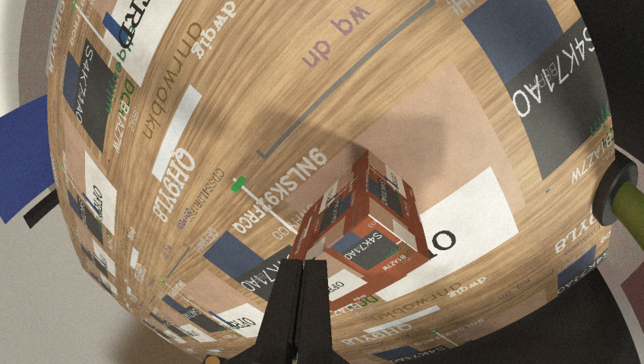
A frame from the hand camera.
Approach-axis distance from fingertips to the box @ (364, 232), please. Roughly is fine.
1 cm
How far is the box displaced sideways from the gripper fingers?
A: right 3 cm
B: left 3 cm
A
